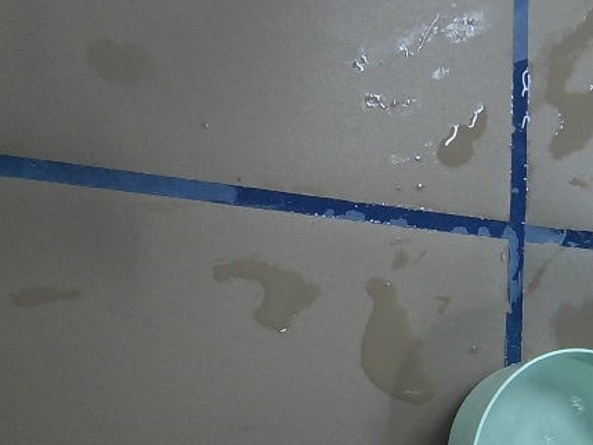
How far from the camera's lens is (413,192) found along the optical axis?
348 millimetres

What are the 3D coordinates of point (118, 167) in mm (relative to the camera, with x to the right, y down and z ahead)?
(-84, -26, 309)

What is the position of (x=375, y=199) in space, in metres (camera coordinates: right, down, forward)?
(0.042, -0.012, 0.341)

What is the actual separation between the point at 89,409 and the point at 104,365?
0.021m

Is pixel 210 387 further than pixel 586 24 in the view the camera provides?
No

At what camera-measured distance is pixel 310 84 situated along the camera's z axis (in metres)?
0.341

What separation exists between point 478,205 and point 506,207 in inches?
0.70

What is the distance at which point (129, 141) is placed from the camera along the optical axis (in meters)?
0.312

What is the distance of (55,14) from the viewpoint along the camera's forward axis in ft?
1.021

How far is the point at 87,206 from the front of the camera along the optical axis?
0.994 feet

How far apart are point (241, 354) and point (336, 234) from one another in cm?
7.8

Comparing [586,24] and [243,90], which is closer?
[243,90]

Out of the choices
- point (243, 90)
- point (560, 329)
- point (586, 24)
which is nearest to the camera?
point (243, 90)

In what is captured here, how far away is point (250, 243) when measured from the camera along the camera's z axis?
321 mm

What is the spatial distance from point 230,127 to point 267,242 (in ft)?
0.198

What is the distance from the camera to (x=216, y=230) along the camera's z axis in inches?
12.48

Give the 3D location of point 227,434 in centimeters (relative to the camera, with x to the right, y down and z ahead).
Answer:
(-3.3, 10.2, 30.5)

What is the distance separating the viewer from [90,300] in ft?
0.975

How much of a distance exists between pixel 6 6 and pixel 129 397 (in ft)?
0.620

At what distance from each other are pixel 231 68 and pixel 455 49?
129 mm

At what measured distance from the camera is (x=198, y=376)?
0.305m

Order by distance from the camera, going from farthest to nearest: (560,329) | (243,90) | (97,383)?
(560,329) → (243,90) → (97,383)
